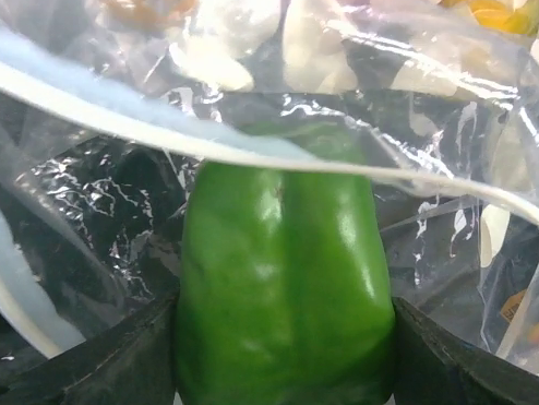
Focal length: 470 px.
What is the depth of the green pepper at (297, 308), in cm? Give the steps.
True span ~ 5.5 cm
Edge pixels: (179, 299), (394, 317)
Apparent span = sqrt((394 - 179)**2 + (317 - 299)**2) = 216 px
Depth = focal length * true span / apparent span = 470 * 5.5 / 216 = 12.0 cm
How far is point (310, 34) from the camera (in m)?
0.116
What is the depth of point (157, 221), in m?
0.193
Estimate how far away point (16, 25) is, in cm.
14.2
